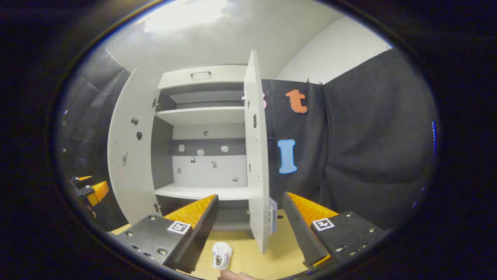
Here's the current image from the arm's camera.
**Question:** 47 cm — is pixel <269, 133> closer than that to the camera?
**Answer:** no

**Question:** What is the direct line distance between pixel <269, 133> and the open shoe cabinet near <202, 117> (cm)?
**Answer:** 57.0

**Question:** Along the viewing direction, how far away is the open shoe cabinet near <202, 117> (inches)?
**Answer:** 26.1

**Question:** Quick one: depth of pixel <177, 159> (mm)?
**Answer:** 748

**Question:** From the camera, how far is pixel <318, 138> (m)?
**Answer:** 1.006

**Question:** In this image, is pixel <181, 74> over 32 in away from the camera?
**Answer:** no

